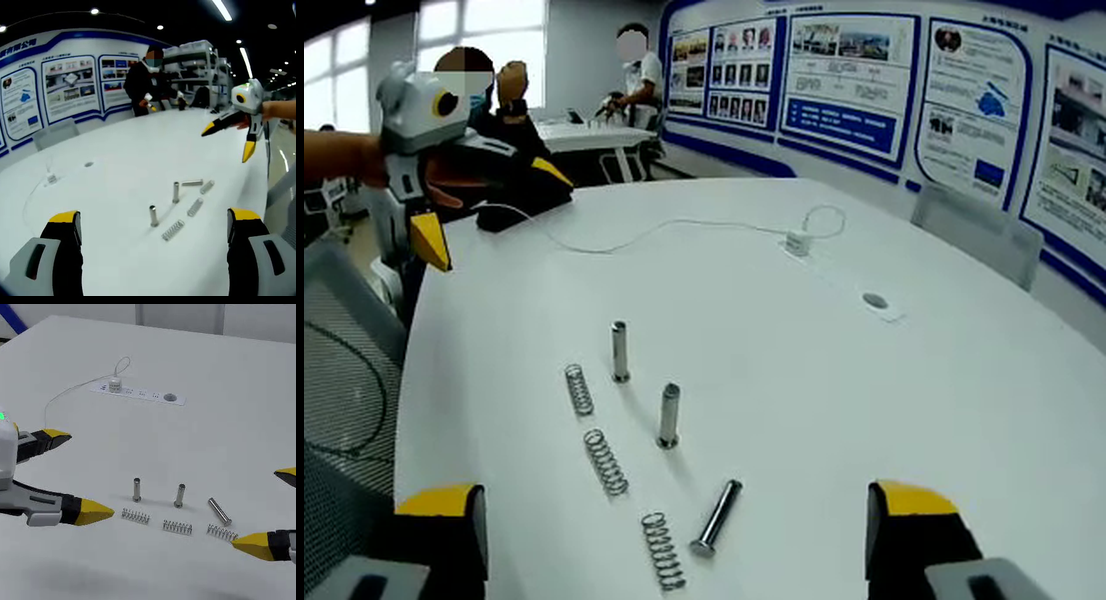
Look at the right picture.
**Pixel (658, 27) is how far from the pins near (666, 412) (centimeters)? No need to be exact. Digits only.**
521

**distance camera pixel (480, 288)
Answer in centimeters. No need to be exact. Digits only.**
43

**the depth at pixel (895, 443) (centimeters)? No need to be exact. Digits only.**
28

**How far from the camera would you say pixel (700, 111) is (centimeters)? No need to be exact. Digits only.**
368

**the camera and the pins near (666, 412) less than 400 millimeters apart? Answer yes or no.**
yes

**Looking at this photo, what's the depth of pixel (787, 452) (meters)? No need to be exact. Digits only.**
0.27

